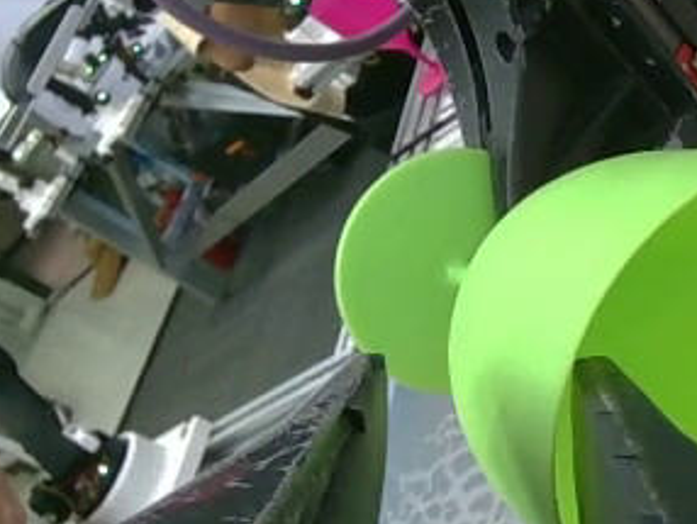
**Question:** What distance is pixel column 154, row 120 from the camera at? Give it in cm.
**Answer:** 386.3

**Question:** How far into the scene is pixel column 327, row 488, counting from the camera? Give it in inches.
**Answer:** 3.6

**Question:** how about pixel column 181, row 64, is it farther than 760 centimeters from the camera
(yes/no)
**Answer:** No.

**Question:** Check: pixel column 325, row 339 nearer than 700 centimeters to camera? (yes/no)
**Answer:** Yes.

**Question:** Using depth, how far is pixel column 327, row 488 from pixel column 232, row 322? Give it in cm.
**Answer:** 370.4

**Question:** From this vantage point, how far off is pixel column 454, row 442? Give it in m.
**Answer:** 0.725

